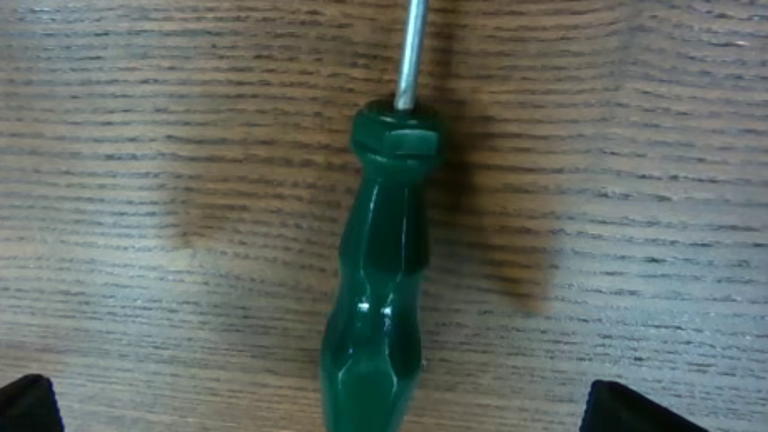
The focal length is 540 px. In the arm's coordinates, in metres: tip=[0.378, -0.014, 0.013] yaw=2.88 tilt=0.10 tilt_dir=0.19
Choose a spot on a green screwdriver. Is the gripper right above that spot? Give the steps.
Green screwdriver: pixel (369, 351)
Where the gripper would land: (325, 374)
Offset right in the picture ≈ 0.007 m
Offset up in the picture ≈ 0.007 m
Picture right, in the arm's axes = (cos(yaw), sin(yaw)) = (cos(2.88), sin(2.88)) = (-0.966, 0.259)
Picture up, in the arm's axes = (-sin(yaw), cos(yaw)) = (-0.259, -0.966)
Move = offset right × picture right + offset up × picture up = 0.007 × (-0.966, 0.259) + 0.007 × (-0.259, -0.966) = (-0.009, -0.005) m
Goal = tip + move = (0.378, -0.014) + (-0.009, -0.005) = (0.369, -0.019) m
Length of the move = √((-0.009)² + (-0.005)²) = 0.010 m
Lined up (within 0.02 m)? 0.010 < 0.02, so yes
